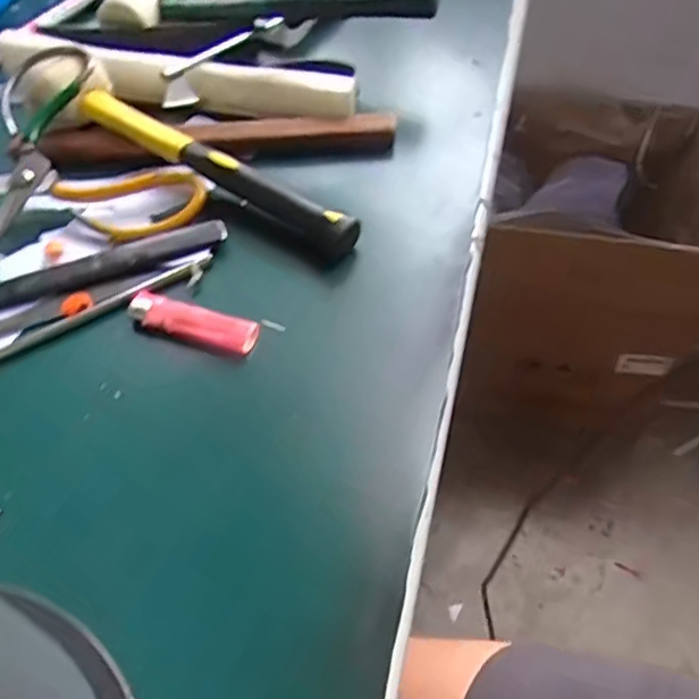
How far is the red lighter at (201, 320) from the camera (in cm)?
39.6
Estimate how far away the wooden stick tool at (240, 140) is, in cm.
50.1
